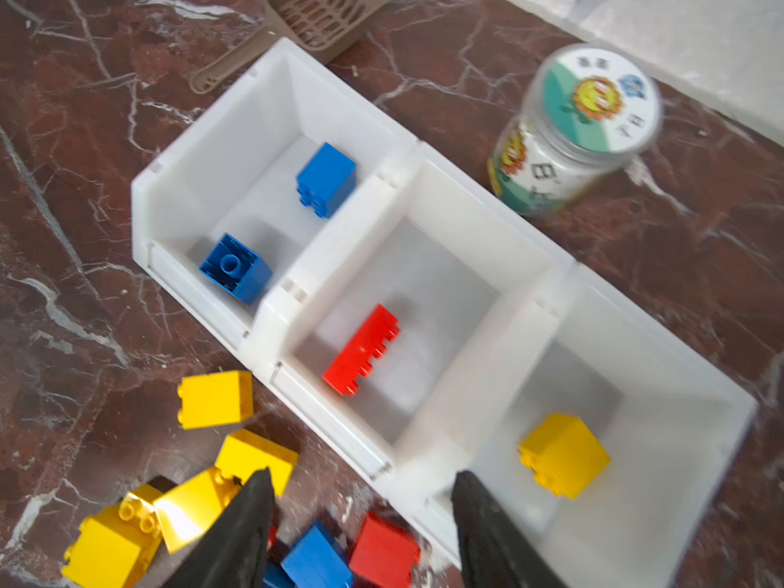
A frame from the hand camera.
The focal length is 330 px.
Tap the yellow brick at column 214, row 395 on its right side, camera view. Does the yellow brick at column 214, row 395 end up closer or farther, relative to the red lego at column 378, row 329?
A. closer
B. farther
B
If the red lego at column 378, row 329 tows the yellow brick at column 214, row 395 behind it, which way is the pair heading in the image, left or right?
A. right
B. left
A
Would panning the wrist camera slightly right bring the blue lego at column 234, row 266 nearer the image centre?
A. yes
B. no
B
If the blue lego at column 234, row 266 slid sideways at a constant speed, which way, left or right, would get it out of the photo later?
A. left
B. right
B
